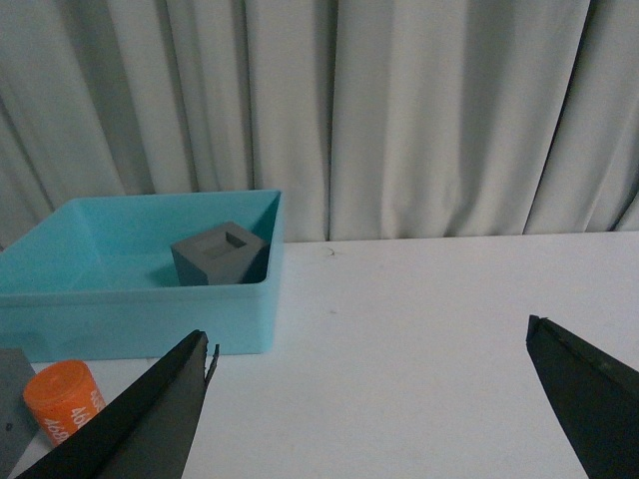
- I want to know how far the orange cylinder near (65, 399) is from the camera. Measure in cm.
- 30.5 centimeters
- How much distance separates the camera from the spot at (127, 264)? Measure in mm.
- 605 millimeters
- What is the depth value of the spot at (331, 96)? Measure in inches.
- 21.0 inches
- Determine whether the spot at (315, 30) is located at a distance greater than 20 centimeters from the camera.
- yep
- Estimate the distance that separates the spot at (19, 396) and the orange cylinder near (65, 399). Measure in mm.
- 87 millimeters
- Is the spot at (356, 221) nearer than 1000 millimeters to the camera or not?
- yep
